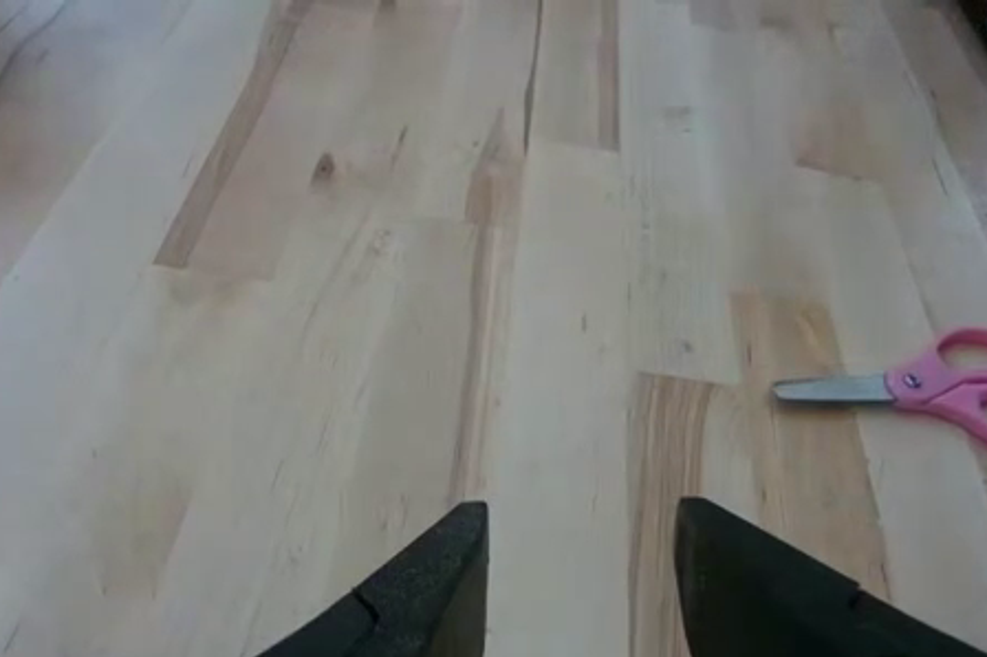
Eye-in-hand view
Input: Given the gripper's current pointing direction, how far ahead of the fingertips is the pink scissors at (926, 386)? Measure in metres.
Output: 0.154 m
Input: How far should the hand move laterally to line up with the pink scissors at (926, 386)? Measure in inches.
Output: 5.5 in to the right
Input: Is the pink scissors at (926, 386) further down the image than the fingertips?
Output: no
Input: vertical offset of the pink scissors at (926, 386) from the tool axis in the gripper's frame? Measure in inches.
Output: 1.1 in down
